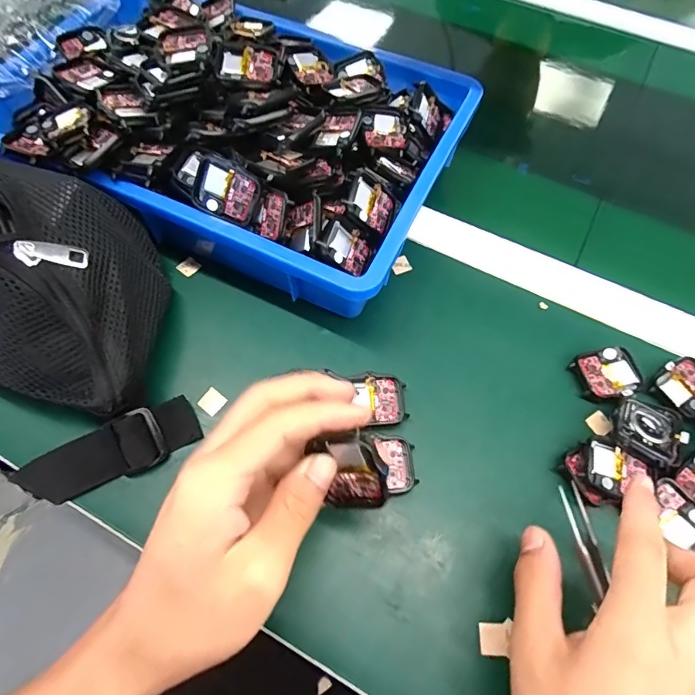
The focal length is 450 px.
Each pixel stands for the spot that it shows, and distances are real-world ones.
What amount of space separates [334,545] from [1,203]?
0.283 m

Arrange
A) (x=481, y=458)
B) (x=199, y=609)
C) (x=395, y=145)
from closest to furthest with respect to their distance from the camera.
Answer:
(x=199, y=609) < (x=481, y=458) < (x=395, y=145)

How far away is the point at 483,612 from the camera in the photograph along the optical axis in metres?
0.261

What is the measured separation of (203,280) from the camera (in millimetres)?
362

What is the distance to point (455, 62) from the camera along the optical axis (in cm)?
109.6

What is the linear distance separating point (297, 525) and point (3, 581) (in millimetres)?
997

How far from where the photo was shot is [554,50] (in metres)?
1.067

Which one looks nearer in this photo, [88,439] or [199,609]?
[199,609]

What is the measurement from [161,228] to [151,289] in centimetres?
5.9

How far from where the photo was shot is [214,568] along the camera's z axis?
0.185m

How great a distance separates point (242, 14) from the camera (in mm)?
416

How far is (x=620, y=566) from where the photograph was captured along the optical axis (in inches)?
8.44

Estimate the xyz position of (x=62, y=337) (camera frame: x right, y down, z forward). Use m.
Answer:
(-0.176, -0.006, 0.276)

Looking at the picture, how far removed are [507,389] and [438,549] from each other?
12.7cm

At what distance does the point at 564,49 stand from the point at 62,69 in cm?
114.7

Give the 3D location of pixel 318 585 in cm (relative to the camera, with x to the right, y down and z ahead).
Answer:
(-1.7, 14.0, 26.3)

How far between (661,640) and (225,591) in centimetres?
18.6

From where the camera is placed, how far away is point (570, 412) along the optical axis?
0.319 metres

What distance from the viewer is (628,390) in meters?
0.317

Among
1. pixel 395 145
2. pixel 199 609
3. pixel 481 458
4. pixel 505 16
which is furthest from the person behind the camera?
pixel 505 16

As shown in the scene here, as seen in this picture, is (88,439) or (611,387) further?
(611,387)

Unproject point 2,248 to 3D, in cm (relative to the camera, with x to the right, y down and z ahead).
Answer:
(-19.3, -5.5, 25.0)

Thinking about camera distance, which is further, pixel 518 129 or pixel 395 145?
pixel 518 129
